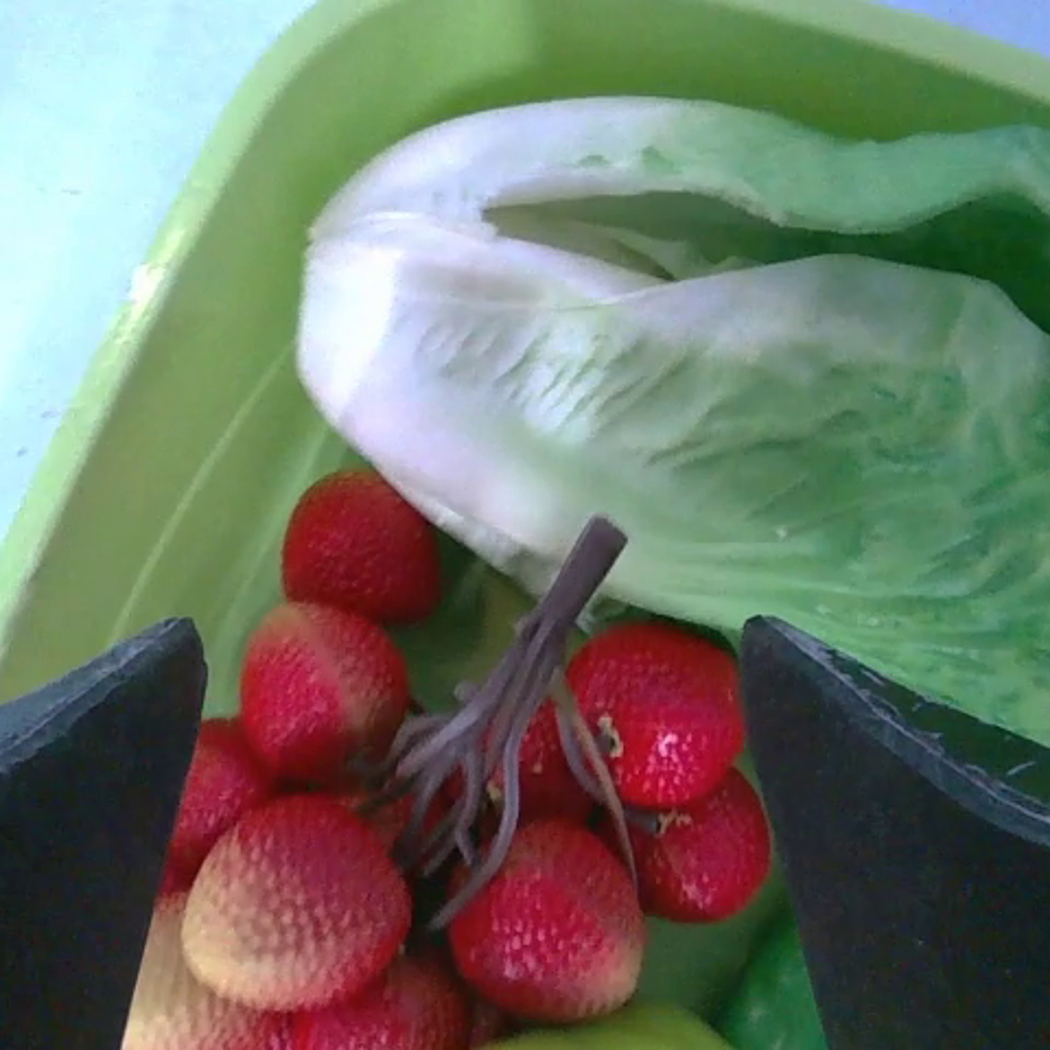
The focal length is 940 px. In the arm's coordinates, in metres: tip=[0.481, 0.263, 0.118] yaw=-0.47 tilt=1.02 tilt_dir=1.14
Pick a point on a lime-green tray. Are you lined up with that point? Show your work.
Lime-green tray: pixel (189, 447)
Spot straight below the gripper: (493, 642)
Error right in the picture ≈ -0.063 m
Error up in the picture ≈ 0.041 m
Picture right, in the arm's axes = (cos(yaw), sin(yaw)) = (cos(-0.47), sin(-0.47)) = (0.892, -0.453)
Picture up, in the arm's axes = (-sin(yaw), cos(yaw)) = (0.453, 0.892)
Move = error right × picture right + error up × picture up = -0.063 × (0.892, -0.453) + 0.041 × (0.453, 0.892) = (-0.038, 0.065) m
New position = tip + move = (0.481, 0.263) + (-0.038, 0.065) = (0.443, 0.328) m
Distance to move = √((-0.038)² + 0.065²) = 0.075 m
Lined up (within 0.02 m)? 0.075 ≥ 0.02, so no
